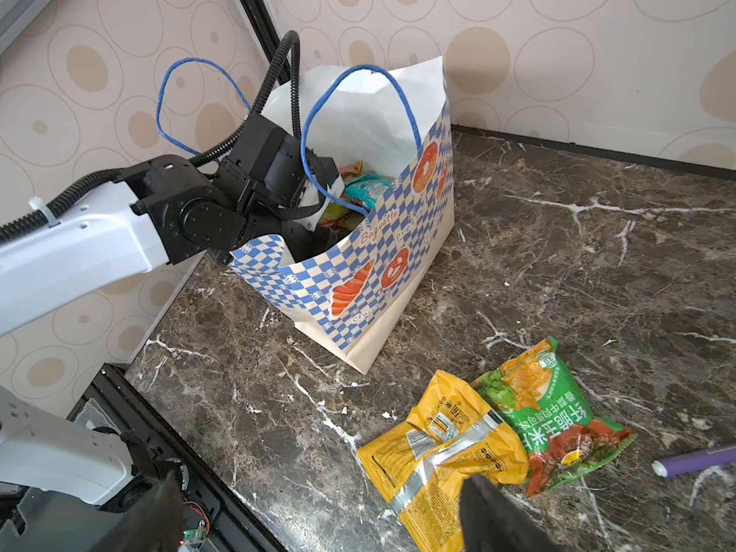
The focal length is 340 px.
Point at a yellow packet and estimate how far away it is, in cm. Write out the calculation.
Location: (453, 441)
Opposite edges: (398, 517), (499, 416)
Span in the image = √((499 - 398)² + (517 - 416)²) = 143 px
Physical span ≈ 16.6 cm
Distance = focal length · physical span / span in the image = 340 · 16.6 / 143 = 39.5 cm
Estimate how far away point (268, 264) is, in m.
0.364
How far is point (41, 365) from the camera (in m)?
0.631
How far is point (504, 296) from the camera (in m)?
0.497
